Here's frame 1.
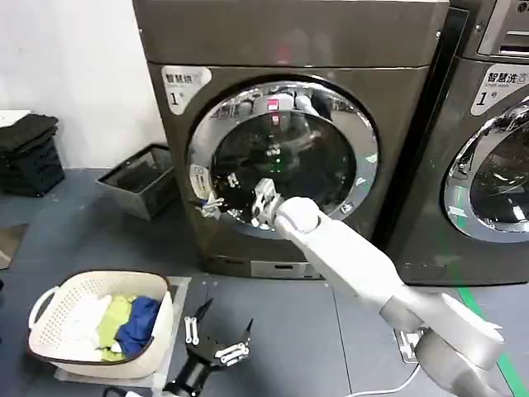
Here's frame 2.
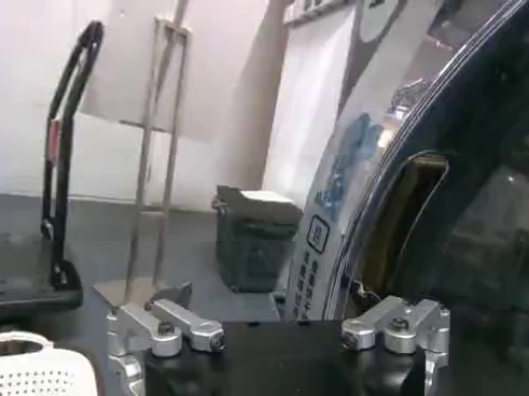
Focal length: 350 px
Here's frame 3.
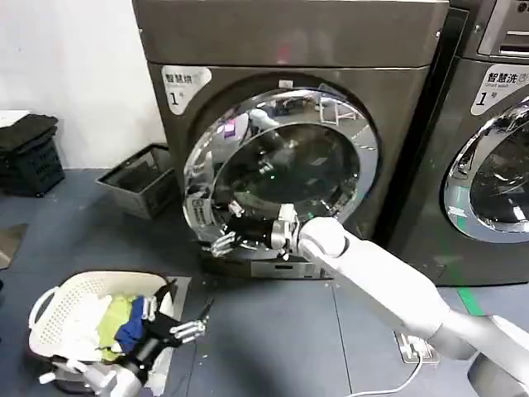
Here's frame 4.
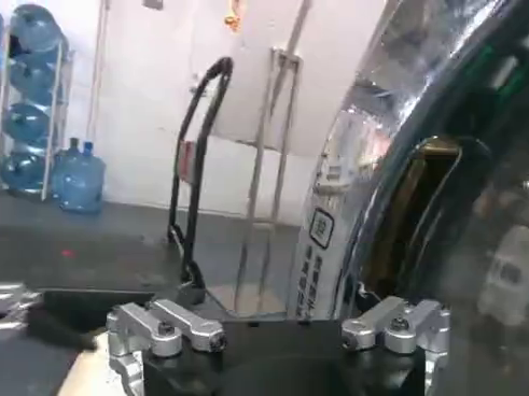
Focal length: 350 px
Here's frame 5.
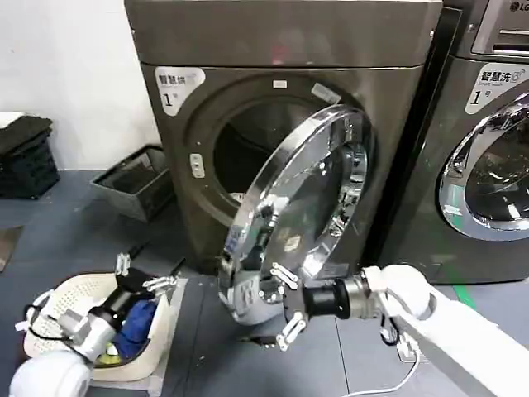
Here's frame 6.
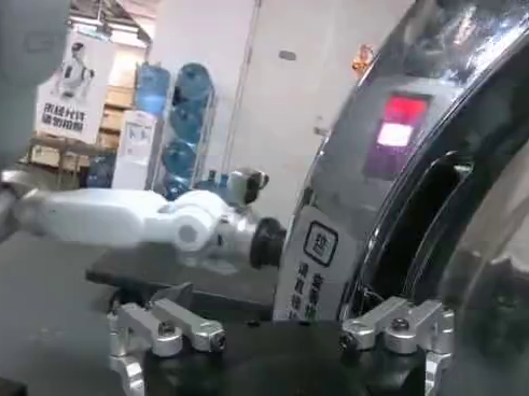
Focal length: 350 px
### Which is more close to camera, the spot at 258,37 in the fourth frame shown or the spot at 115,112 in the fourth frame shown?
spot at 258,37 in the fourth frame shown

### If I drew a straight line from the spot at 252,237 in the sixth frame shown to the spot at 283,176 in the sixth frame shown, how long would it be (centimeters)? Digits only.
285.7

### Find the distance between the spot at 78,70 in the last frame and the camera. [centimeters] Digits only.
284.7

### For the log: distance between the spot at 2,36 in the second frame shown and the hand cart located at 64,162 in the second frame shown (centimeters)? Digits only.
229.2

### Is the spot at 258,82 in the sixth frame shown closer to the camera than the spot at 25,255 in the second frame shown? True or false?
false

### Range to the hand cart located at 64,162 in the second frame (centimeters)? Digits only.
84.8

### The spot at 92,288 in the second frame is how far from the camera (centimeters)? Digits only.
131.3

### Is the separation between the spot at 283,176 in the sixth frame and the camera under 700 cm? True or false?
true

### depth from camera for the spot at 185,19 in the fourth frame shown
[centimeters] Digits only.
294.1

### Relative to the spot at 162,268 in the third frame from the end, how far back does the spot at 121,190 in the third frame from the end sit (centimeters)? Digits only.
182.5

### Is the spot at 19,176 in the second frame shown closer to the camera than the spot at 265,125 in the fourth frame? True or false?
false

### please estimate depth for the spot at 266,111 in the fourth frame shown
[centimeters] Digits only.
145.9

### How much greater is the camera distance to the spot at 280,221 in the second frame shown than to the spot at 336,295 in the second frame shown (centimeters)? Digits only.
120.7

